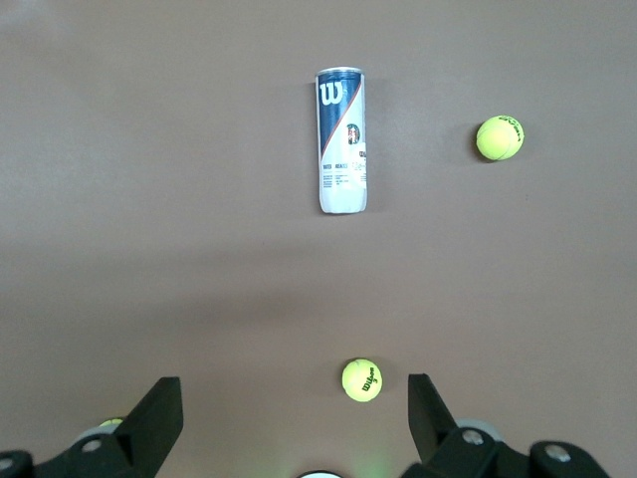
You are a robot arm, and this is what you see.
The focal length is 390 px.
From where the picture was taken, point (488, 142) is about 22.7 inches away.
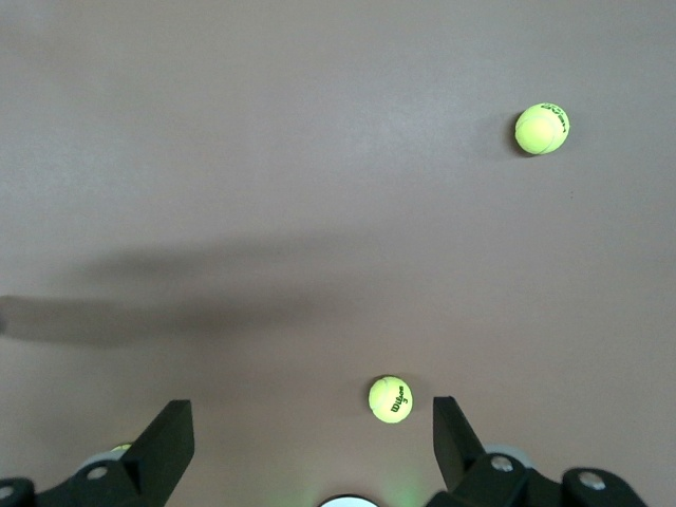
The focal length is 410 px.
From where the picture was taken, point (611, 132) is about 22.8 inches away.
